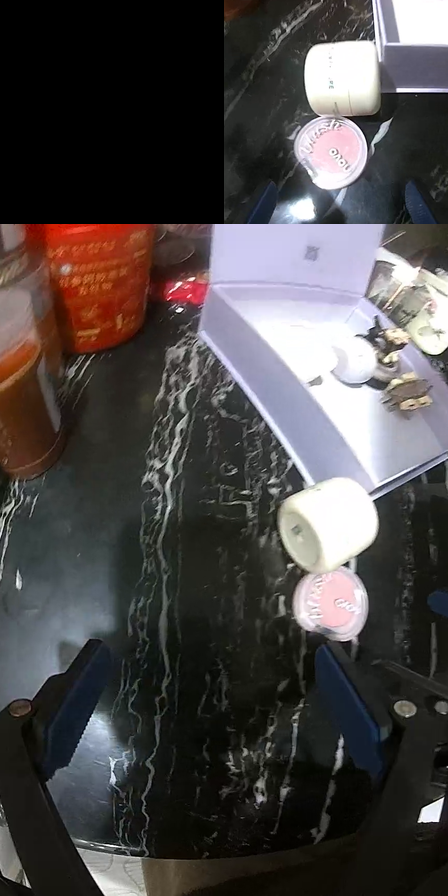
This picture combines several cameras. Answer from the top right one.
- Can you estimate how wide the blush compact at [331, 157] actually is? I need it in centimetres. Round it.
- ~4 centimetres
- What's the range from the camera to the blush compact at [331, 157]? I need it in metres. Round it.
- ~0.14 metres
